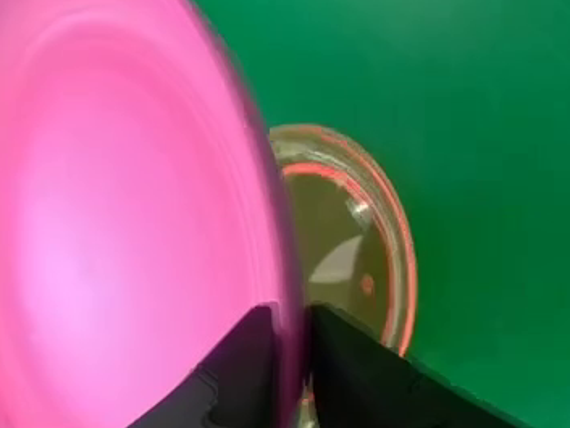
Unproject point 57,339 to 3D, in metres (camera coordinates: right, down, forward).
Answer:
(-0.078, 0.043, 0.173)

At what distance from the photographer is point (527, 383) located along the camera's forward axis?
0.18m

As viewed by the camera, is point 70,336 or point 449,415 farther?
point 70,336

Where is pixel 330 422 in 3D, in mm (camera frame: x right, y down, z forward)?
(8, 36, 89)

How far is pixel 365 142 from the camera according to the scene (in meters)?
0.23

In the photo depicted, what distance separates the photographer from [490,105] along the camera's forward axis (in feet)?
0.64

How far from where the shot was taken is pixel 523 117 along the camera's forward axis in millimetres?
186

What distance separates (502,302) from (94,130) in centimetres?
14.7

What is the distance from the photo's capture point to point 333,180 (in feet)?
0.77

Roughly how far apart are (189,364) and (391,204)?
0.358 ft

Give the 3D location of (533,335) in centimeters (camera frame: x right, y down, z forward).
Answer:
(8.2, 4.0, 17.7)

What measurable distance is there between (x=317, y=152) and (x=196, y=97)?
11.8 cm

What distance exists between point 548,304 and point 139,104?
5.61 inches

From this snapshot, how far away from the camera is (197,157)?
13.1 centimetres

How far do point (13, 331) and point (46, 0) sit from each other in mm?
115

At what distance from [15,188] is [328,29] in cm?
15.5

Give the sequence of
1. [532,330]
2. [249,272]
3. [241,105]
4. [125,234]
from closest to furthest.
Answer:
1. [241,105]
2. [249,272]
3. [125,234]
4. [532,330]

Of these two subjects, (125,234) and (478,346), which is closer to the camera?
(125,234)

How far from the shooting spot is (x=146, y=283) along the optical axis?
150 mm

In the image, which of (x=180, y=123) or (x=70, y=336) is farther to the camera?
(x=70, y=336)

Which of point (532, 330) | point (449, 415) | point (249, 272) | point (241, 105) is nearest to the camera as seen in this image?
point (449, 415)

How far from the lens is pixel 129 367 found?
15.4cm

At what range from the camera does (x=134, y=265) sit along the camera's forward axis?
0.15 meters
